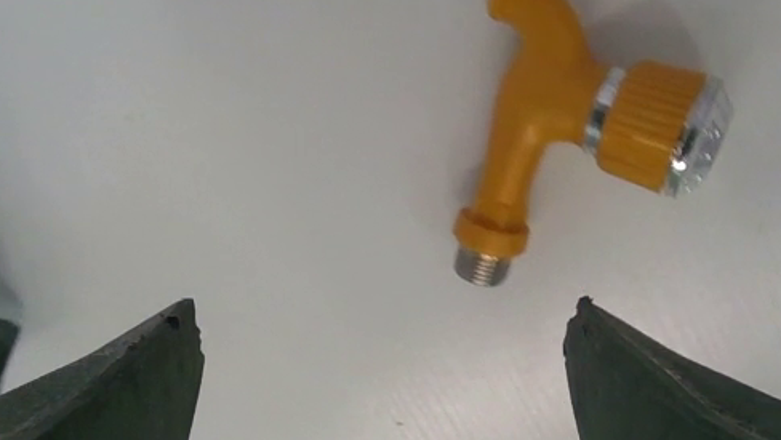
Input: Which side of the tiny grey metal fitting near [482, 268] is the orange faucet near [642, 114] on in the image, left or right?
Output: right
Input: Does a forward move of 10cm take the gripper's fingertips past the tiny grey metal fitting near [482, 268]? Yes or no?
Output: Yes.
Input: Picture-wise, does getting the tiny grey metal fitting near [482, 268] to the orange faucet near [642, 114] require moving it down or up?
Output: up
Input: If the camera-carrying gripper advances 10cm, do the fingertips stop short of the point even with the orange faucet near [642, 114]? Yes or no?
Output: No.
